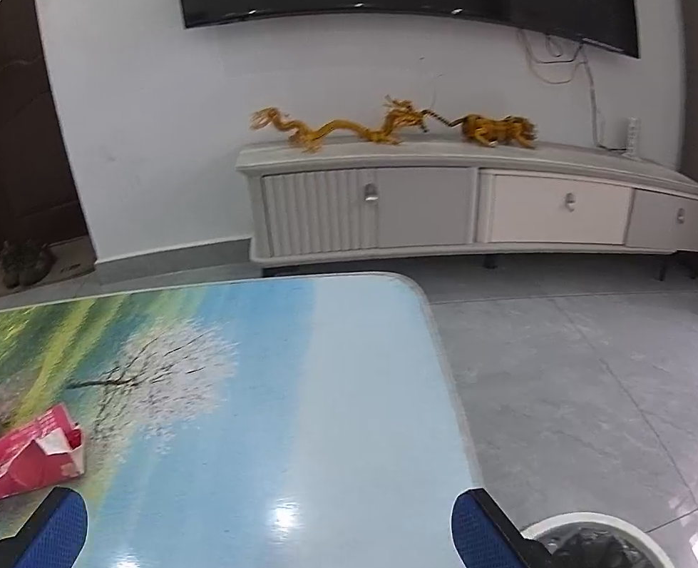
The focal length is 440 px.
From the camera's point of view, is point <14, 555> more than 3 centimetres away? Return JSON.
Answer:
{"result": true}
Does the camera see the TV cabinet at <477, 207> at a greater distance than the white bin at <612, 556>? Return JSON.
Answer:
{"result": true}
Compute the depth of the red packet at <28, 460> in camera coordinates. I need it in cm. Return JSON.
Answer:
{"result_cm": 16.3}
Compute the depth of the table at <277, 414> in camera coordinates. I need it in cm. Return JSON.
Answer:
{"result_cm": 23.2}
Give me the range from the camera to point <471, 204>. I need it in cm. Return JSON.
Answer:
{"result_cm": 119.1}
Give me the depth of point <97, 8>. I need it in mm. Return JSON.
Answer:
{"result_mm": 1011}
